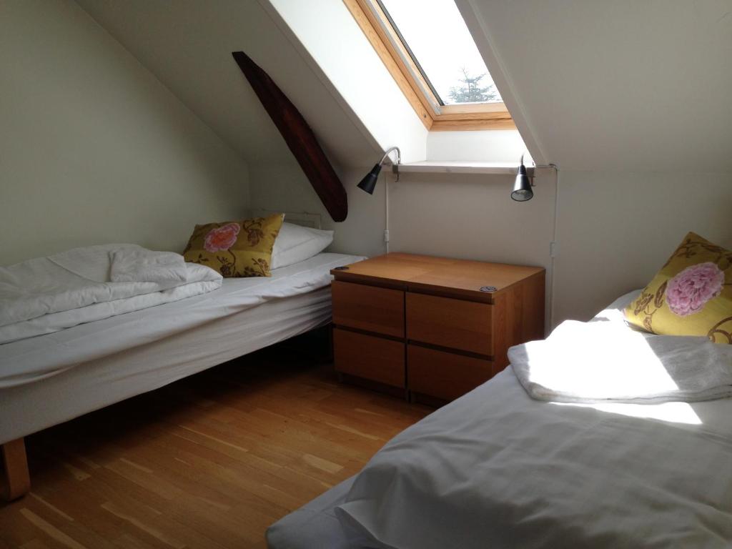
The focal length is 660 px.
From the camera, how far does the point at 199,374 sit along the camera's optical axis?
334cm

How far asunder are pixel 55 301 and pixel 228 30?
1.36 m

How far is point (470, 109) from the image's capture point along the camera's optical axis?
10.8 ft

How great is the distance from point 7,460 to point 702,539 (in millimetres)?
2063

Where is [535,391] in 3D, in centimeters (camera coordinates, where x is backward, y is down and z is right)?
(-177, 31, 45)

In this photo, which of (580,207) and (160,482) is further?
(580,207)

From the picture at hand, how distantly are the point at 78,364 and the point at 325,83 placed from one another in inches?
62.1

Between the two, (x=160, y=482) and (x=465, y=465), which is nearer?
(x=465, y=465)

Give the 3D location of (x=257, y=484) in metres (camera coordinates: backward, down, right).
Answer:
(-2.31, 0.73, -0.38)

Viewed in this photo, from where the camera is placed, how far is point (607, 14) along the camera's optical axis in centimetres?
204

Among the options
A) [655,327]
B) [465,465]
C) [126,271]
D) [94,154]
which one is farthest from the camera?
[94,154]

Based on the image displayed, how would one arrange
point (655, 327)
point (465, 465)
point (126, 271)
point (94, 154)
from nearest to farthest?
point (465, 465), point (655, 327), point (126, 271), point (94, 154)

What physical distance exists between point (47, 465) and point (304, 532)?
1.41 m

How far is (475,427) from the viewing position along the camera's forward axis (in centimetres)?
162

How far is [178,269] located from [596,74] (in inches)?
70.9

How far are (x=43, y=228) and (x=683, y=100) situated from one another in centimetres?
279

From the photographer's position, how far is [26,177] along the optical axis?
3064 mm

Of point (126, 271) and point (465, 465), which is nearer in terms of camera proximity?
point (465, 465)

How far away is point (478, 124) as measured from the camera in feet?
10.7

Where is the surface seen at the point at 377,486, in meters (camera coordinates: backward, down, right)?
(-1.46, 0.47, 0.03)

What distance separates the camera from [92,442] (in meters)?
2.64

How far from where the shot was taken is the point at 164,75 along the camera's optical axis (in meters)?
3.49

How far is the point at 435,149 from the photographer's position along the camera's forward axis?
11.4ft
